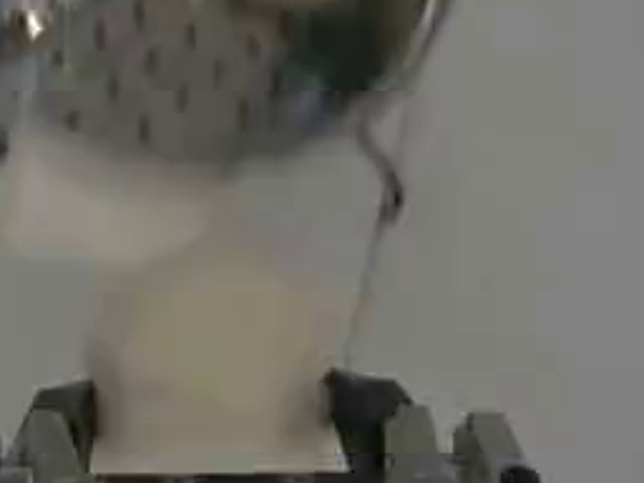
depth from camera for pixel column 210, row 91
Round it.
=> 38 centimetres
Roughly how far is pixel column 632, row 333 from pixel column 446, row 386 in the actual scene? Round it.
=> 23 centimetres
Does pixel column 632, row 333 appear closer to the camera than pixel column 270, row 202 in this picture? Return a boolean.
=> false
Estimate how far from the lens pixel column 431, row 59 is. Round it.
=> 67 centimetres
